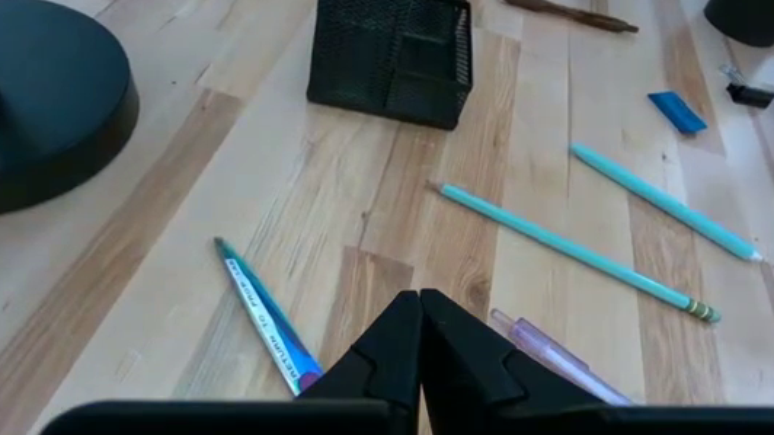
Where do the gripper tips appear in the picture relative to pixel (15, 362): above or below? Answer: Above
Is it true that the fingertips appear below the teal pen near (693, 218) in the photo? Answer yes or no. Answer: Yes
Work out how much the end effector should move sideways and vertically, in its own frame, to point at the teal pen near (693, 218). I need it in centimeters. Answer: 20.0cm right; 4.3cm down
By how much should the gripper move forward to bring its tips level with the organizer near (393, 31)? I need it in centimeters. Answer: Roughly 19.9cm
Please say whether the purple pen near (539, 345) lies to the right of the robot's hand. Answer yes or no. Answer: Yes
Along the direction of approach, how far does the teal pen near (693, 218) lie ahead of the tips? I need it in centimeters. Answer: Roughly 20.2cm
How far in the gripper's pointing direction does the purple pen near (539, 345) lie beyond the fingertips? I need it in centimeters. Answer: Roughly 11.0cm
